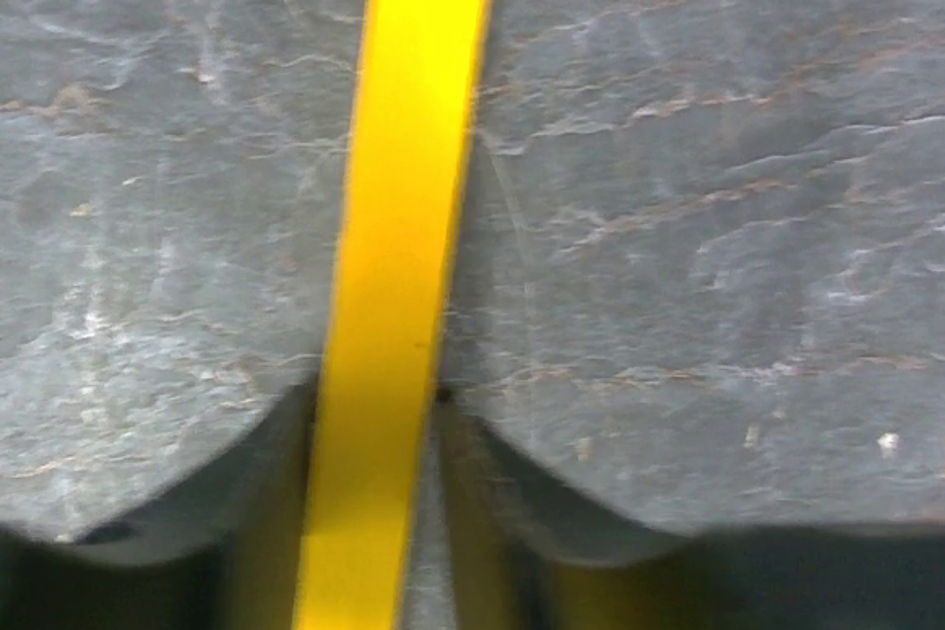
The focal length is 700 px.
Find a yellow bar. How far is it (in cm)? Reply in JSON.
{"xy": [411, 192], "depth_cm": 14.3}
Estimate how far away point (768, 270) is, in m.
0.155
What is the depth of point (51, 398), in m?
0.152
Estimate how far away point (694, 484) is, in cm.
16.2
